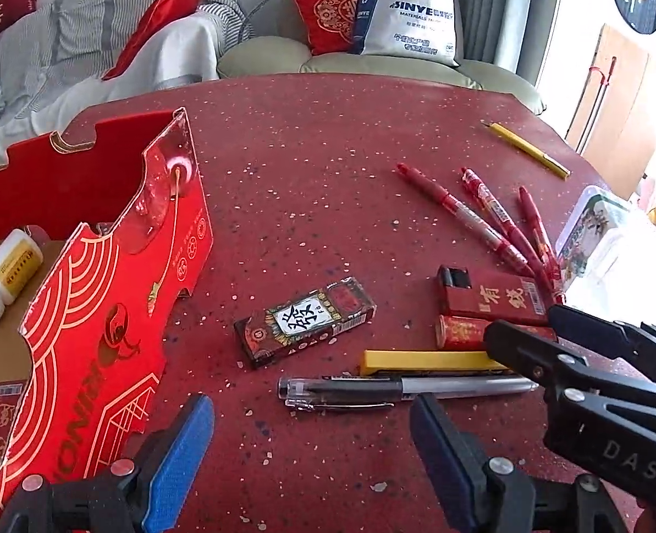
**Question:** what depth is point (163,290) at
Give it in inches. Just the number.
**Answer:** 5.5

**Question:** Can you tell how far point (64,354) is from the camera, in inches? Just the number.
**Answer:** 2.9

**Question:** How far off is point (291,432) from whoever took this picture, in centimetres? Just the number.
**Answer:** 13.0

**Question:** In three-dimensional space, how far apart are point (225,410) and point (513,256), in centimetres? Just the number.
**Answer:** 19.6

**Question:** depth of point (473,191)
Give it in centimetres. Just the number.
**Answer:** 25.8

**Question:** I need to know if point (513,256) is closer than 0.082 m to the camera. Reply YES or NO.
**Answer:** NO

